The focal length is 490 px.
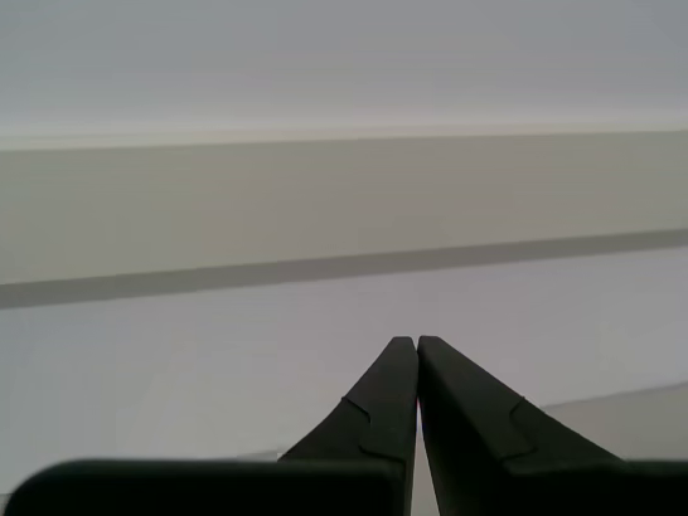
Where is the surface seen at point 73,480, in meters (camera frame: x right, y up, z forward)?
(-0.018, -0.015, 0.033)

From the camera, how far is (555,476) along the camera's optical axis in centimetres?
4.4

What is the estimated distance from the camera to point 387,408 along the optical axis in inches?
2.67

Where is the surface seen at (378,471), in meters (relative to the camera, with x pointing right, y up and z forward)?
(0.002, -0.015, 0.033)

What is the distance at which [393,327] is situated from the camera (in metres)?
0.514

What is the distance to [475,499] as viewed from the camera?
0.064 metres

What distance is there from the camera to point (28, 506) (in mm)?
34

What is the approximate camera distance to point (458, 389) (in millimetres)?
74

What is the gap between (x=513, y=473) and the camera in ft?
0.173

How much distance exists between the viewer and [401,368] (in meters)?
0.083

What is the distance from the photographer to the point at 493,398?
0.234ft
